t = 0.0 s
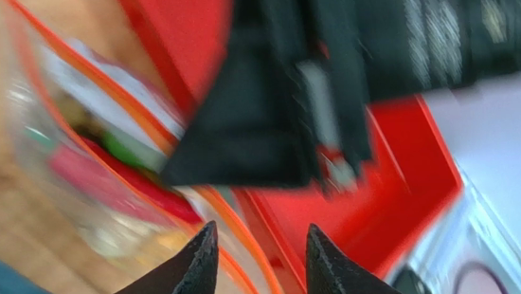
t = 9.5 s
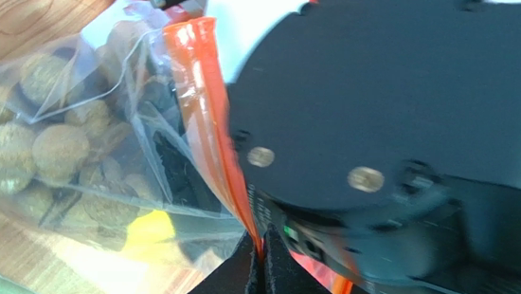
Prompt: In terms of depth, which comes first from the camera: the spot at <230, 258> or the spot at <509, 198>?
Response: the spot at <509, 198>

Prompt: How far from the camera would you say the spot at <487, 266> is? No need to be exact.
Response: 4 inches

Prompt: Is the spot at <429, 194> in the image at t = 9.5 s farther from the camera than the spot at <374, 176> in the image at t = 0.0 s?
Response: no

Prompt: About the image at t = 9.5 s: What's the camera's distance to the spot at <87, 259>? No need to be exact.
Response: 12 inches

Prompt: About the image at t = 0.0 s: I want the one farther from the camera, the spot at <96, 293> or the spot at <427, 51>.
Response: the spot at <96, 293>

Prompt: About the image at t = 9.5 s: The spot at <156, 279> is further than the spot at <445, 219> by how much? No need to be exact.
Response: 11 inches

